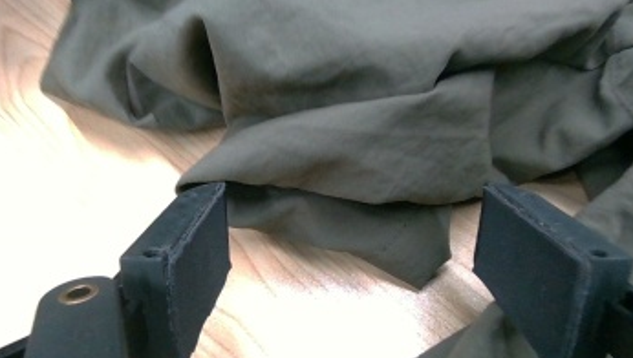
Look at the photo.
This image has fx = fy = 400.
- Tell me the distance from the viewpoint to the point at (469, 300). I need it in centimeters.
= 11.8
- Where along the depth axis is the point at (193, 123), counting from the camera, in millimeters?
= 155
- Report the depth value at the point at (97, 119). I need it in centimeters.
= 16.2
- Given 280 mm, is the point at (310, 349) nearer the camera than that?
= yes
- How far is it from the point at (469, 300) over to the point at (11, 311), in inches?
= 5.5
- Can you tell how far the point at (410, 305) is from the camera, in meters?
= 0.118
